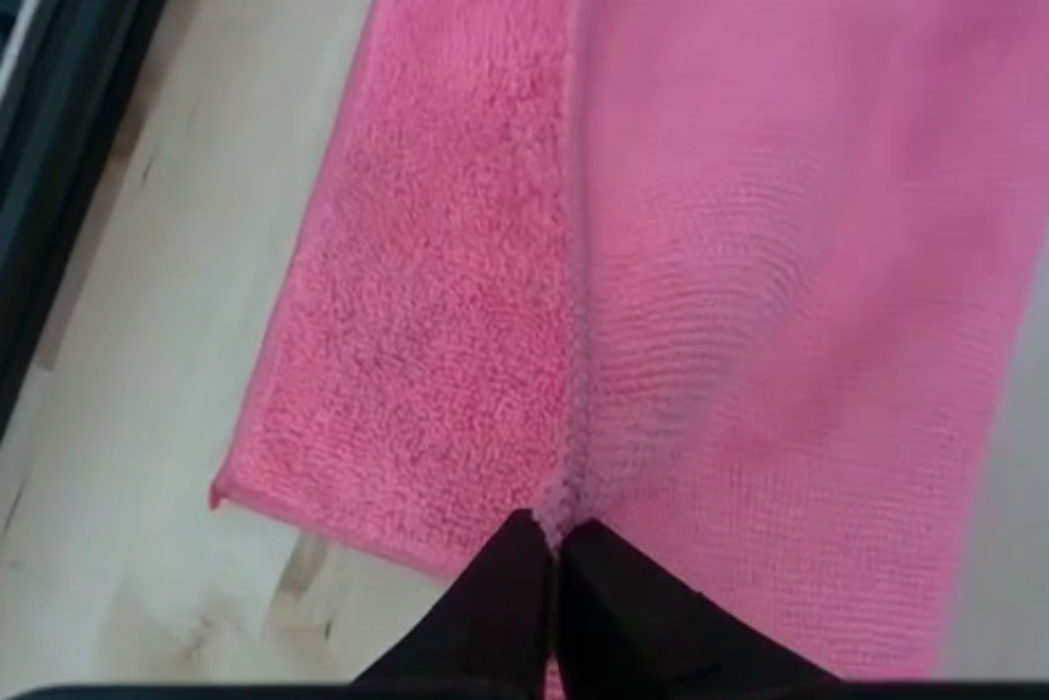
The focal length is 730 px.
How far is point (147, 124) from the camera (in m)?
0.202
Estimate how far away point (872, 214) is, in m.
0.149
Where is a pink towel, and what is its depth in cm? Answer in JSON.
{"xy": [775, 192], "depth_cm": 14.6}
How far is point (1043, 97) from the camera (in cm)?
14.7
